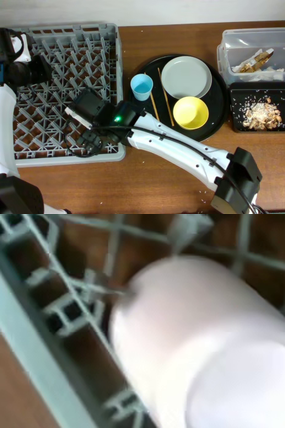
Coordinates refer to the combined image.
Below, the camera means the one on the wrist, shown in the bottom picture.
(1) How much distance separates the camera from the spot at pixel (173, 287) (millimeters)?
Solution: 178 millimeters or so.
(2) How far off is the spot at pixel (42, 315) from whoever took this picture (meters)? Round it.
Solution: I'd say 0.25 meters.
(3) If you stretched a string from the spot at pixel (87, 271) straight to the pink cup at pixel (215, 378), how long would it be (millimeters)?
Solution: 137 millimeters
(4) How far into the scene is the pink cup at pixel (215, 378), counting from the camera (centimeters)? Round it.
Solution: Estimated at 14 centimeters.
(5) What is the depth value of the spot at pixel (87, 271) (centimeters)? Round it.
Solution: Around 25 centimeters.
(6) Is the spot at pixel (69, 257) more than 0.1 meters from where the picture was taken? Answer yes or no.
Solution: Yes.
